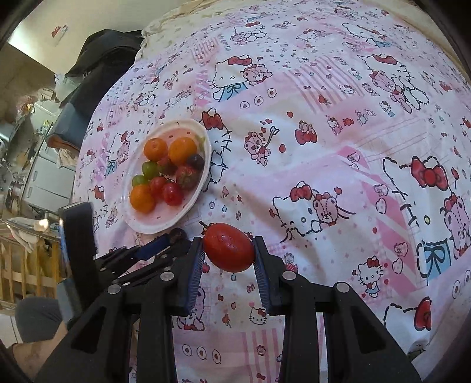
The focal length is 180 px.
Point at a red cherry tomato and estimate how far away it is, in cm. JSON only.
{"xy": [229, 246], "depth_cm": 10.3}
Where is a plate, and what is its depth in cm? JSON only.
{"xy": [187, 206], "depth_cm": 22.1}
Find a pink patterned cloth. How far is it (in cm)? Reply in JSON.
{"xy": [323, 148], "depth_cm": 17.9}
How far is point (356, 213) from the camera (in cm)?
12.6
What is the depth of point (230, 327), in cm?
14.8
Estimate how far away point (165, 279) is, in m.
0.07
